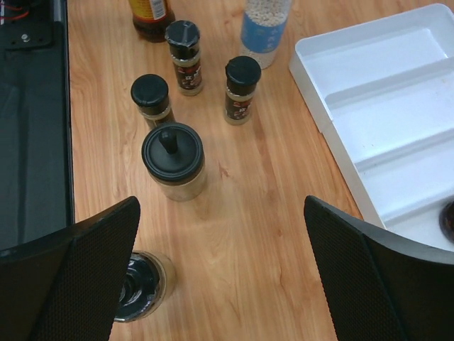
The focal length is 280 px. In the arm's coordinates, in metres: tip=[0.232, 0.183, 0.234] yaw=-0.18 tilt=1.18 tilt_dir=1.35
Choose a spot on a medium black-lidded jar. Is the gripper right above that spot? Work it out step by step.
Medium black-lidded jar: pixel (172, 160)
Spot straight below the gripper: (209, 236)
Gap right in the image ~ -0.040 m
Gap up in the image ~ 0.065 m
Image right, in the arm's axes = (cos(yaw), sin(yaw)) = (cos(-0.18), sin(-0.18)) = (0.984, -0.179)
Image up, in the arm's axes = (-sin(yaw), cos(yaw)) = (0.179, 0.984)
Move = gap right * image right + gap up * image up = -0.040 * (0.984, -0.179) + 0.065 * (0.179, 0.984) = (-0.028, 0.071) m
Target = tip + move = (0.232, 0.183) + (-0.028, 0.071) = (0.204, 0.254) m
Length of the move = sqrt((-0.028)**2 + 0.071**2) = 0.076 m
Lined up (within 0.02 m)? 0.076 >= 0.02, so no
